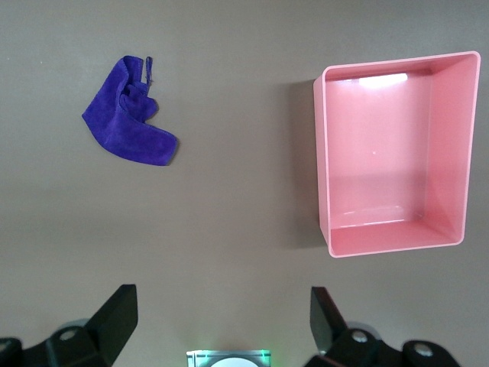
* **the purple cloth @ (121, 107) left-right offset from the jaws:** left: 0.204 metres
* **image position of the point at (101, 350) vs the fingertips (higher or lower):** lower
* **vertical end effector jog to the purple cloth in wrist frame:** up: 0.153 metres
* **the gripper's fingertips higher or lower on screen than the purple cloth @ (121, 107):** lower
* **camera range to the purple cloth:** 0.512 metres
